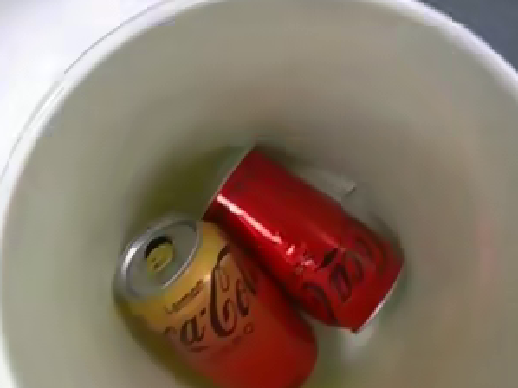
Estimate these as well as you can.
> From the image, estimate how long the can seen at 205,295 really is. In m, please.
0.123 m
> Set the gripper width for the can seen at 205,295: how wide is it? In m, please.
0.065 m
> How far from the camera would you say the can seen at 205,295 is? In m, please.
0.348 m
